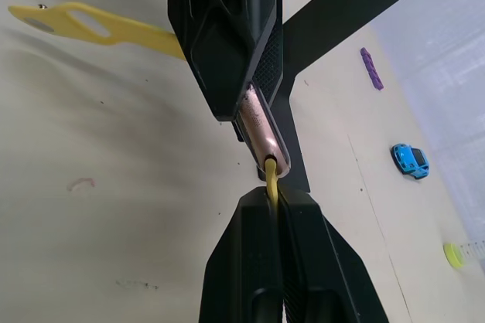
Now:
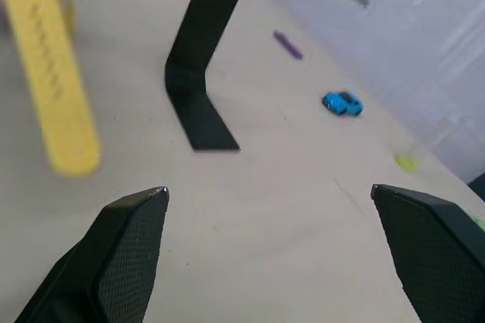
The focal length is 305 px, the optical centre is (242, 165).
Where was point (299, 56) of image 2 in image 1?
[380, 88]
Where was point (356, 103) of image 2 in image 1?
[426, 167]
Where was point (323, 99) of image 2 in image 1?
[394, 148]
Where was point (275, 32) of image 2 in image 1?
[363, 50]
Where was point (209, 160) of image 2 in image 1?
hidden
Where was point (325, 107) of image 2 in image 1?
[393, 158]
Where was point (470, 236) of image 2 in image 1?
on the gripper
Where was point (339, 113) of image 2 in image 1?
[405, 171]
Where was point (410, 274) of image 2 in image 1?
on the gripper
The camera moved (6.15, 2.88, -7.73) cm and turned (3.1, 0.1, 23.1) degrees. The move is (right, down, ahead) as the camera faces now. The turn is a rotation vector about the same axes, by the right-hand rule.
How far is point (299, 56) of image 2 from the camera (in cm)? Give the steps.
In image 1: (380, 88)
Lens distortion: small
With the camera's turn undone = (380, 88) rotated by (-3.1, -0.1, -23.1) degrees = (340, 58)
Parallax in x = 340 − 299 = 41 px
Pixels from centre = 340 − 242 = 98 px
Depth = (focal length × move right − pixels from centre × move ahead) ÷ parallax = (305 × 6.15 − 98 × (-7.73)) ÷ 41 = (1875.75 − (-757.54)) ÷ 41 = 2633.29 ÷ 41 = 64.2 cm
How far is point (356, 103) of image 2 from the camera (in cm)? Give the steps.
In image 1: (426, 167)
Lens distortion: small
With the camera's turn undone = (426, 167) rotated by (-3.1, -0.1, -23.1) degrees = (414, 111)
Parallax in x = 414 − 356 = 58 px
Pixels from centre = 414 − 242 = 172 px
Depth = (focal length × move right − pixels from centre × move ahead) ÷ parallax = (305 × 6.15 − 172 × (-7.73)) ÷ 58 = (1875.75 − (-1329.56)) ÷ 58 = 3205.31 ÷ 58 = 55.3 cm
